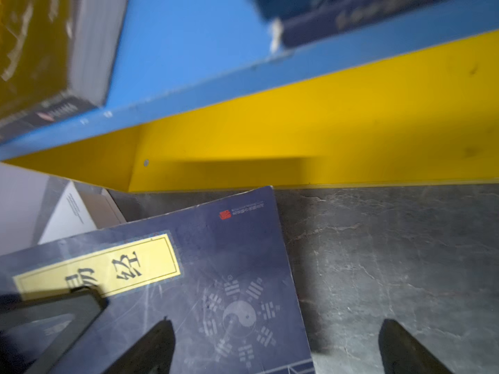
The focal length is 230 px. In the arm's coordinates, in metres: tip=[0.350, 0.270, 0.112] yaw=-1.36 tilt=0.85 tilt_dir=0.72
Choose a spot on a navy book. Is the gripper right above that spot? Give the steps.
Navy book: pixel (192, 266)
Going straight down, the gripper lands at: (335, 300)
Error right in the image ~ -0.080 m
Error up in the image ~ 0.024 m
Image right, in the arm's axes = (cos(yaw), sin(yaw)) = (cos(-1.36), sin(-1.36)) = (0.209, -0.978)
Image up, in the arm's axes = (-sin(yaw), cos(yaw)) = (0.978, 0.209)
Move = error right * image right + error up * image up = -0.080 * (0.209, -0.978) + 0.024 * (0.978, 0.209) = (0.007, 0.083) m
Target = tip + move = (0.350, 0.270) + (0.007, 0.083) = (0.357, 0.353) m
Length of the move = sqrt(0.007**2 + 0.083**2) = 0.083 m
Lined up (within 0.02 m)? 0.083 >= 0.02, so no
